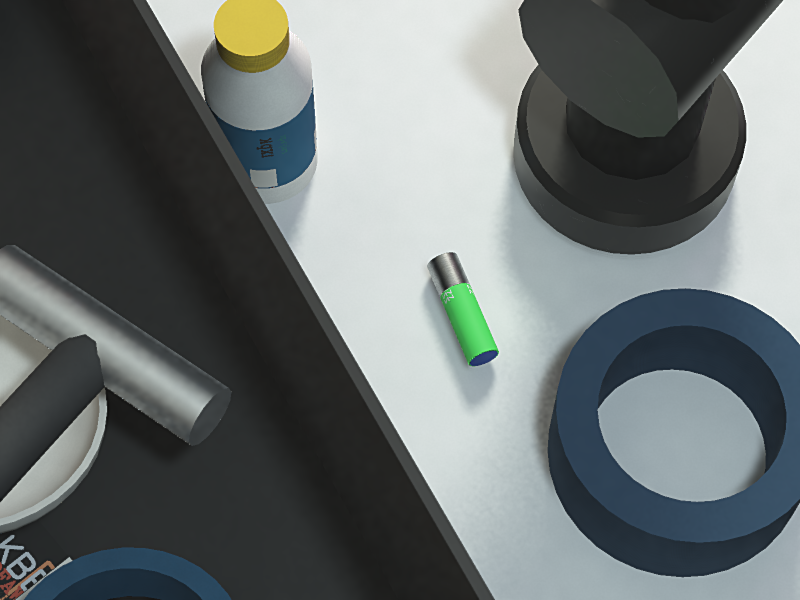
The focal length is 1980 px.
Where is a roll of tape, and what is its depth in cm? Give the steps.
Position in the image: (712, 352)
Opposite edges: (673, 289), (673, 576)
Size in pixels = 576 - 289 = 287 px
Real size ≈ 11.8 cm
Distance = focal length × real size / size in pixels = 1980 × 11.8 / 287 = 81.4 cm
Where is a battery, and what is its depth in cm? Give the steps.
Position in the image: (462, 309)
Opposite edges: (439, 255), (485, 362)
Size in pixels = √((485 - 439)² + (362 - 255)²) = 116 px
Real size ≈ 5.2 cm
Distance = focal length × real size / size in pixels = 1980 × 5.2 / 116 = 88.8 cm
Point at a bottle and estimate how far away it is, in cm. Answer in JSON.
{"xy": [263, 96], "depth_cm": 81.1}
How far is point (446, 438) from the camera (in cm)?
84.4
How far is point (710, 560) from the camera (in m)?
0.800
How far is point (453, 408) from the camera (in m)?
0.850
